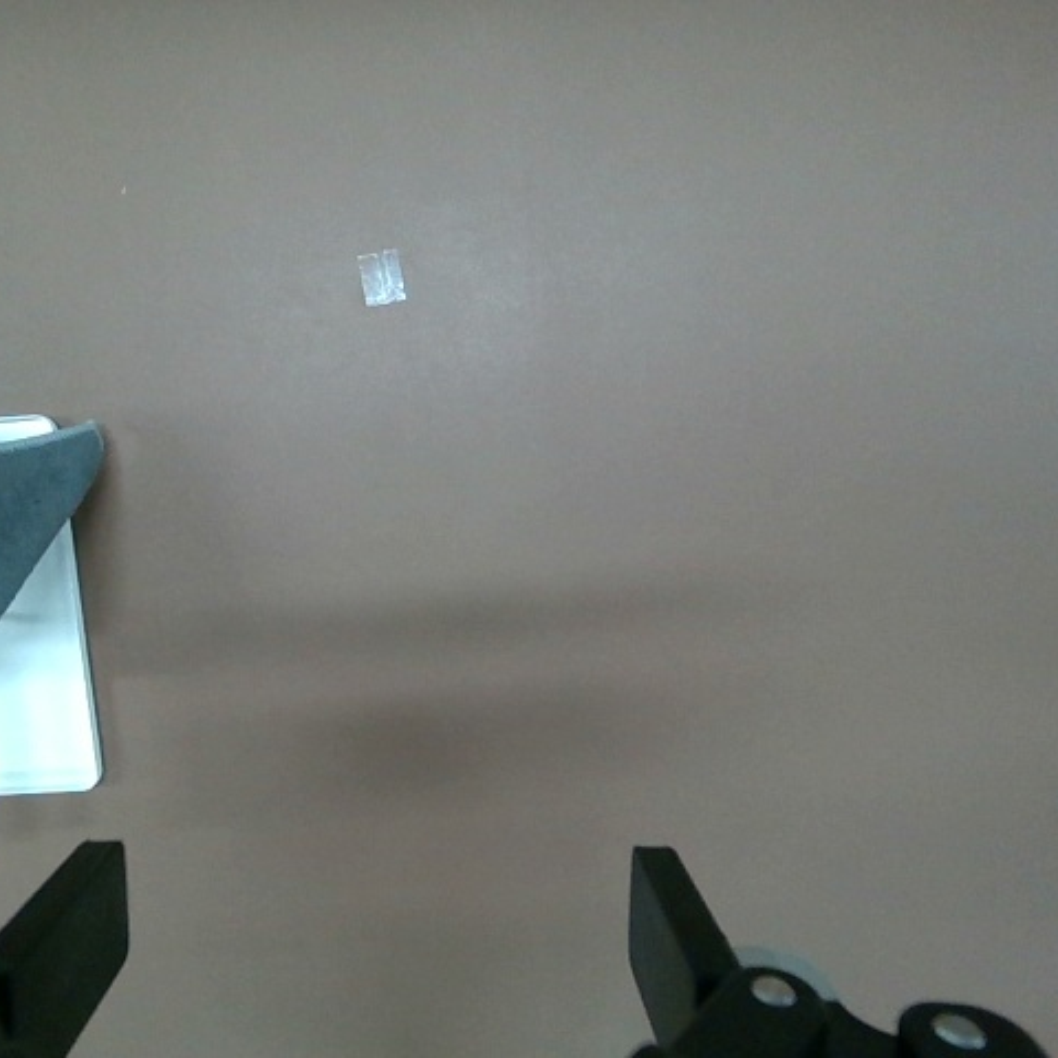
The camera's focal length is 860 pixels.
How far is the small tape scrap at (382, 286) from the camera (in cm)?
50.3
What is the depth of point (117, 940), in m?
0.148
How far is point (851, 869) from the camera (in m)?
0.549
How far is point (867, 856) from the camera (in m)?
0.548
